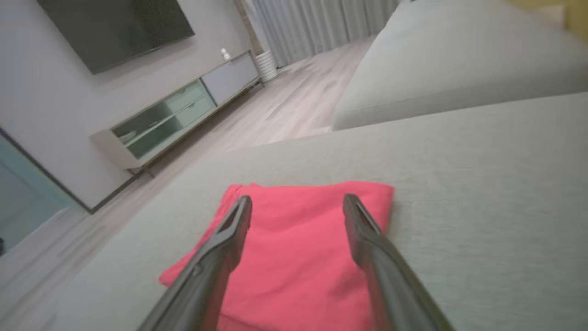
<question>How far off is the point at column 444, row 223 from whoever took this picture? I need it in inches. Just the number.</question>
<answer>7.6</answer>
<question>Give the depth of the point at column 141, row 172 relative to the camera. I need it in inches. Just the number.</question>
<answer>82.0</answer>
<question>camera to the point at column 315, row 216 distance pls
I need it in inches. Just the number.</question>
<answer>9.0</answer>
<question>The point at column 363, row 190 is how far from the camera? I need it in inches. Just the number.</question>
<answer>8.9</answer>
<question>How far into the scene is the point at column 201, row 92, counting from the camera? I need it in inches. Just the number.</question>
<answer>90.2</answer>
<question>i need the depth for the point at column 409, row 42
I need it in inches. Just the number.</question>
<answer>29.0</answer>
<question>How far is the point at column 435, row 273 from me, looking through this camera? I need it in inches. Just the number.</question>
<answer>6.7</answer>
